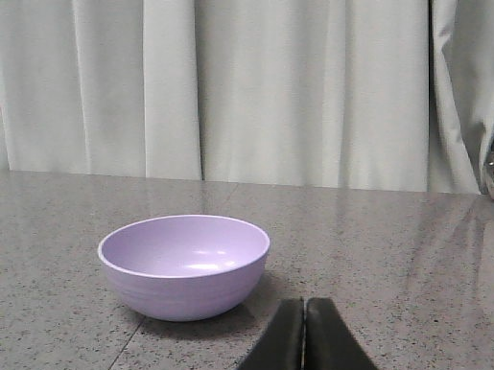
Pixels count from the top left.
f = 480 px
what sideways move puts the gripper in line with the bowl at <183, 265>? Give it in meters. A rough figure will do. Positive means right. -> -0.11
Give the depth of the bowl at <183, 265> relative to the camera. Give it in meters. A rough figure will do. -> 0.44
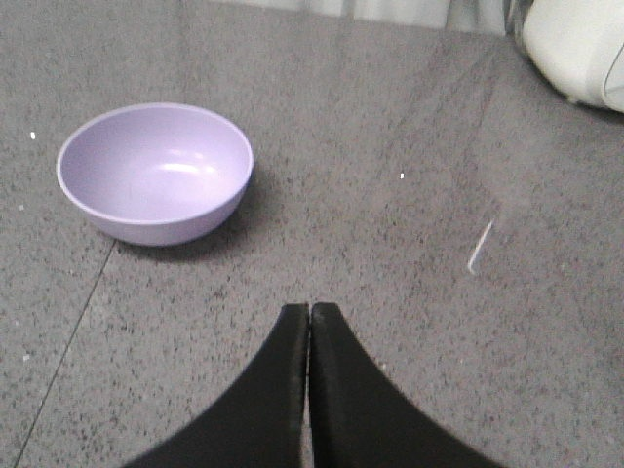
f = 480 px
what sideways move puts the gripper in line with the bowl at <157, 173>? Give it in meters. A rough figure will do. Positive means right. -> -0.12
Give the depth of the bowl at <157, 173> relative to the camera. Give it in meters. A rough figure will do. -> 0.40
